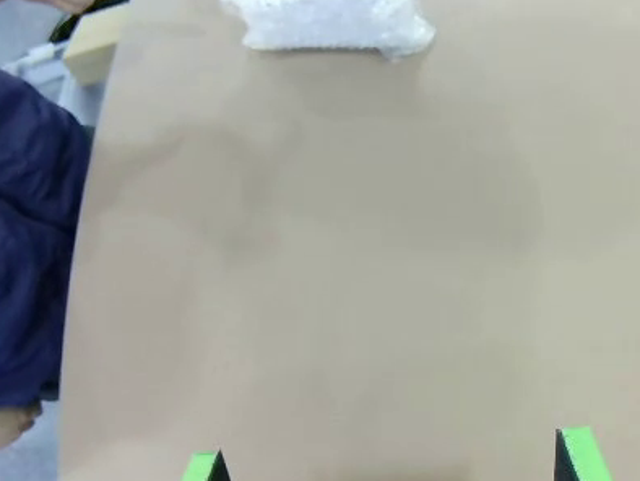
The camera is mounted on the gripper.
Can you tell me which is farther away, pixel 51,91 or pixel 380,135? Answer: Pixel 51,91.
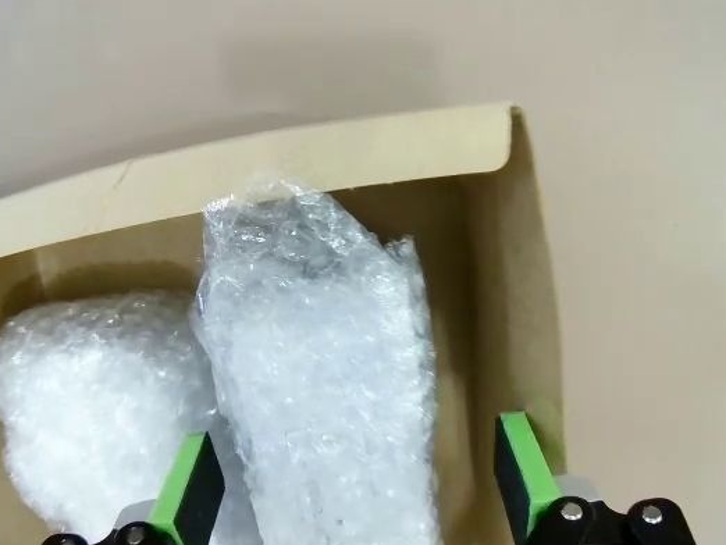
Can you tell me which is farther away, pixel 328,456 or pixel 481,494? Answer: Pixel 481,494.
